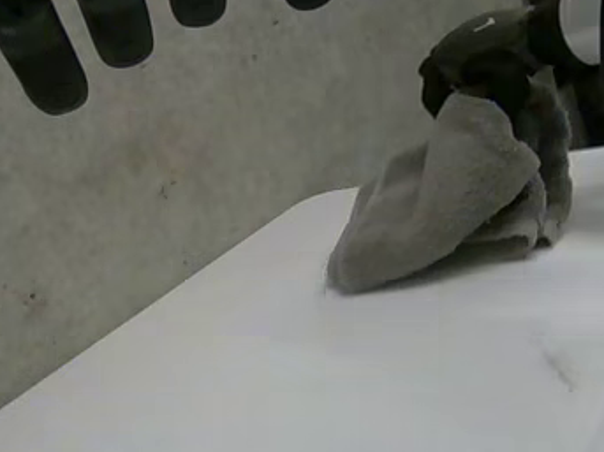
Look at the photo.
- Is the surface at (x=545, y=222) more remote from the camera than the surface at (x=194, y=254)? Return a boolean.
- false
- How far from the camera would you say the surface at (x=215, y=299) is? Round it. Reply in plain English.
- Along the camera's viewing axis, the surface at (x=215, y=299) is 73 cm out.
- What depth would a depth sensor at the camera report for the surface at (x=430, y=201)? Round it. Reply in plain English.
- The camera sees the surface at (x=430, y=201) at a depth of 57 cm.
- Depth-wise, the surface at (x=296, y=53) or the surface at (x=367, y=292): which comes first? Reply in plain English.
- The nearer to the camera, of the surface at (x=296, y=53) and the surface at (x=367, y=292), is the surface at (x=367, y=292).
